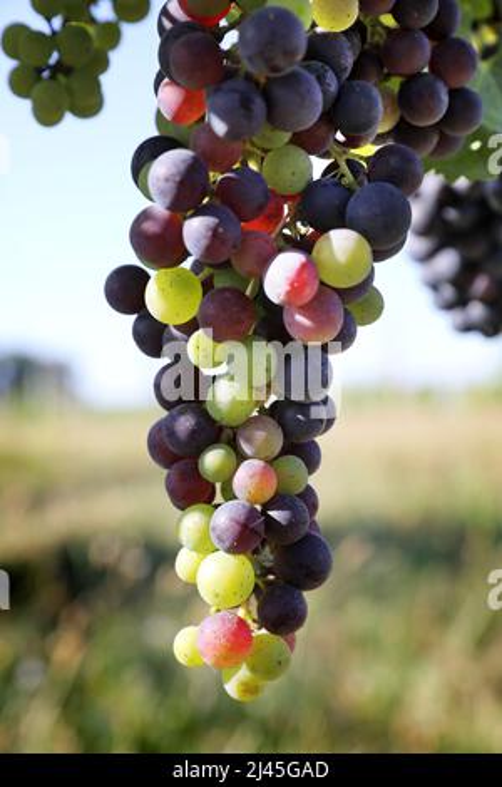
Let me know the depth of the green grape at column 342, row 258. Roughly is fine. Write numbers in words. Three hundred seven millimetres
Camera-to-grape stem at column 343, row 166 range? Roughly is fine. Write numbers in words. Three hundred twenty-six millimetres
Depth estimate for the surface at column 340, row 102, please. Roughly is fine. Write numbers in words. Three hundred twenty-one millimetres
Looking at this photo, is the surface at column 42, row 109 farther from the camera than the dark purple grape at column 271, row 42? Yes
